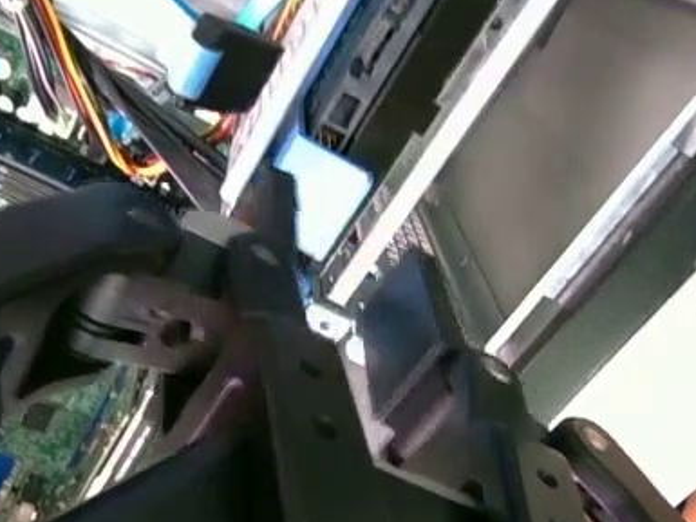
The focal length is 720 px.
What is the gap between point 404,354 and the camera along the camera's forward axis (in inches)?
5.30

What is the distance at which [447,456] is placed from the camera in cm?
11.1

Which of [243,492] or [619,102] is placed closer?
[243,492]

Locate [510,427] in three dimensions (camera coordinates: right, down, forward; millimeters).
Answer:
(24, 25, 108)

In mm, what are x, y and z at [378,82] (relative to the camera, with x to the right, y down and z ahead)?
(7, -42, 170)

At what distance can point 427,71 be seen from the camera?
6.68 inches

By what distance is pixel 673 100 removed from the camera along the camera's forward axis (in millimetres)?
202

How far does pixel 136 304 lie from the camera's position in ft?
0.33

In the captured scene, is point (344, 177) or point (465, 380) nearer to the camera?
point (465, 380)

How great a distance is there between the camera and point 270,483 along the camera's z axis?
2.81 inches

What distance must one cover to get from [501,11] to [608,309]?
0.246 feet

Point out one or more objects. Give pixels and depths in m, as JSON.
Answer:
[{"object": "disk", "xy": [326, 188], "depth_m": 0.176}]

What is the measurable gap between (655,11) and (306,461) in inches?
8.10

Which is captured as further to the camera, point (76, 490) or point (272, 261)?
point (76, 490)

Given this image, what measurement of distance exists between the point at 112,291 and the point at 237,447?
0.03 metres

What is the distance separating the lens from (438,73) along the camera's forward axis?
170 millimetres

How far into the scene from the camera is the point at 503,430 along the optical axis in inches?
4.07

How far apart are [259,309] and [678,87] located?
15.3cm
